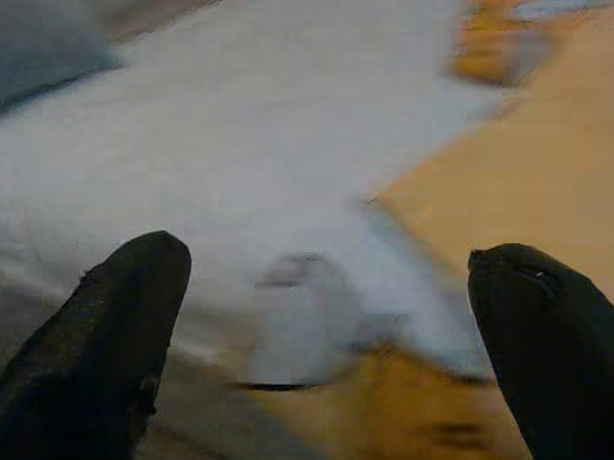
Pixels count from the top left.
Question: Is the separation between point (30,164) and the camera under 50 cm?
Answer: no

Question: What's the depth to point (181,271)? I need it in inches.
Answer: approx. 4.0 in

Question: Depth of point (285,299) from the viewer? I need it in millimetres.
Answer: approx. 370 mm

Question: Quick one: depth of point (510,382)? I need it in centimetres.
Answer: approx. 8.6 cm

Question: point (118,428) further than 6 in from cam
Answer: no

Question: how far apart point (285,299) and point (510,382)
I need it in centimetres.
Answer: approx. 29.1 cm

